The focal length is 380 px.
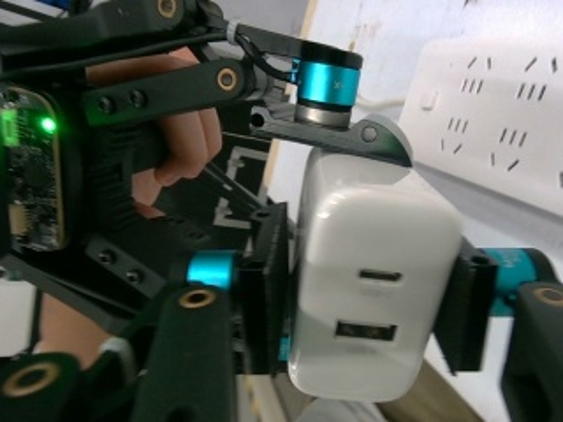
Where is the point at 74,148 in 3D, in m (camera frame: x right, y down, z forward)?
(-0.048, -0.015, 0.094)

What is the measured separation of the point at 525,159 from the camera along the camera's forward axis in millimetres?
191

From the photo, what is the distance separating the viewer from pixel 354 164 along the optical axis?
0.225 feet

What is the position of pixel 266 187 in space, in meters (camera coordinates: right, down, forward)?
(-0.022, -0.038, 0.611)

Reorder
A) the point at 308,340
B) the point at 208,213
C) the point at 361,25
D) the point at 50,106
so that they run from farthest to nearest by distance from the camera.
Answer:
the point at 208,213
the point at 361,25
the point at 50,106
the point at 308,340

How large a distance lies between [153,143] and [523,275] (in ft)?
0.440

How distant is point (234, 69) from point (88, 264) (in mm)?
68

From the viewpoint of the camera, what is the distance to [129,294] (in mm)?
105

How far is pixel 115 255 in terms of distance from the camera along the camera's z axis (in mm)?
101

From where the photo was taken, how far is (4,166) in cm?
9.1

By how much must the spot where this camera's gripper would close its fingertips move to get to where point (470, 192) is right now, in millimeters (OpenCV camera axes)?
(113, -19, 142)

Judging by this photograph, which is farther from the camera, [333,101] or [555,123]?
[555,123]

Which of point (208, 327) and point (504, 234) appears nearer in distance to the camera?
point (208, 327)

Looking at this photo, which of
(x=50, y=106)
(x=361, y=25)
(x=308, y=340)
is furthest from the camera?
(x=361, y=25)

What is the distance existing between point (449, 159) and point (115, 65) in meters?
0.205

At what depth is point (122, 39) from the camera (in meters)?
0.083

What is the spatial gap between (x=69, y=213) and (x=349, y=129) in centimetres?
7.0

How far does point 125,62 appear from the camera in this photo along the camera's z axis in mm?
100

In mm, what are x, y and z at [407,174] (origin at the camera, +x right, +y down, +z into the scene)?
(25, -7, 75)

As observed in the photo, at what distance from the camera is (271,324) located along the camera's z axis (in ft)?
0.310

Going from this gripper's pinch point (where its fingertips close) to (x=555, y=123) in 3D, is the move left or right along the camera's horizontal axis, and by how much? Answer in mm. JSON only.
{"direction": "right", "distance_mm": 119}

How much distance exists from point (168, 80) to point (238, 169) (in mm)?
1905

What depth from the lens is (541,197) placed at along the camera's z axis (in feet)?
0.594

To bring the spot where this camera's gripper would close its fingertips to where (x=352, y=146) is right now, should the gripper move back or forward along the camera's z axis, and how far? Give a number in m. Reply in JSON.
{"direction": "back", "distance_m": 0.036}

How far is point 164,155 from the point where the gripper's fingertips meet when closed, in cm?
9.3

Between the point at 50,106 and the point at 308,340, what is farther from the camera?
the point at 50,106
